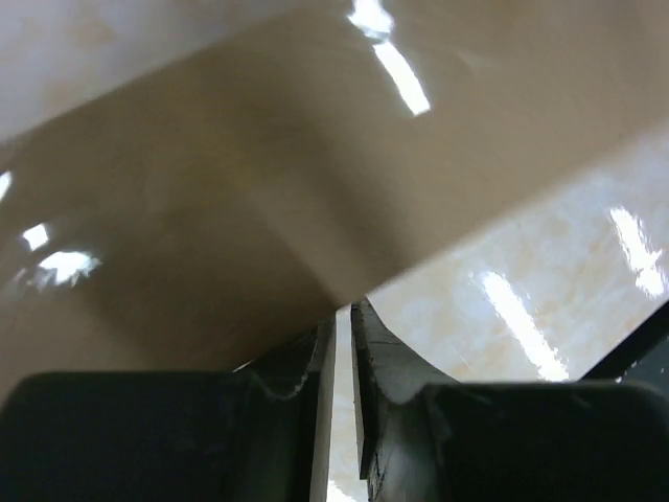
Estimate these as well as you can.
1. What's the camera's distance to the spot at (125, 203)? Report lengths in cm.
The depth is 14.8 centimeters.
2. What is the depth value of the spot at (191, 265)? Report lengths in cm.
It's roughly 16.1 centimeters from the lens.
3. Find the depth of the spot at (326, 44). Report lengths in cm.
Approximately 15.5 centimeters.
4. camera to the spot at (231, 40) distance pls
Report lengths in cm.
Roughly 14.3 centimeters.
